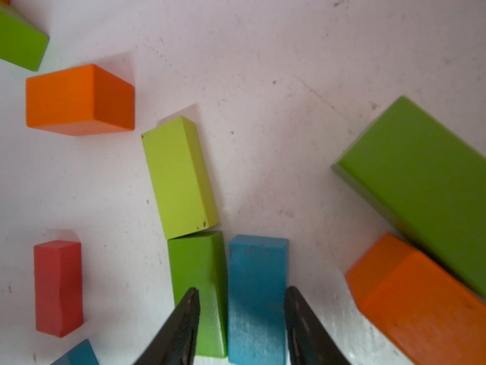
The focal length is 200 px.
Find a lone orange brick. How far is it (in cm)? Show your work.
Location: (78, 98)
Opposite edges: (26, 100), (134, 99)
Span in the image = sqrt((134 - 26)**2 + (100 - 99)**2) = 108 px
True span ~ 6.6 cm
Depth = focal length * true span / span in the image = 200 * 6.6 / 108 = 12.2 cm
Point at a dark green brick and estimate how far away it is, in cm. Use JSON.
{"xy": [445, 195], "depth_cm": 6.6}
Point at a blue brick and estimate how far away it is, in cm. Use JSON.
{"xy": [257, 285], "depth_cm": 10.3}
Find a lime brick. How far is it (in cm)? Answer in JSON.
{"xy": [179, 177], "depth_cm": 11.3}
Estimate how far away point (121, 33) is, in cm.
14.1
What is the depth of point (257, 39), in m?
0.113
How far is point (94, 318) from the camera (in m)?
0.155
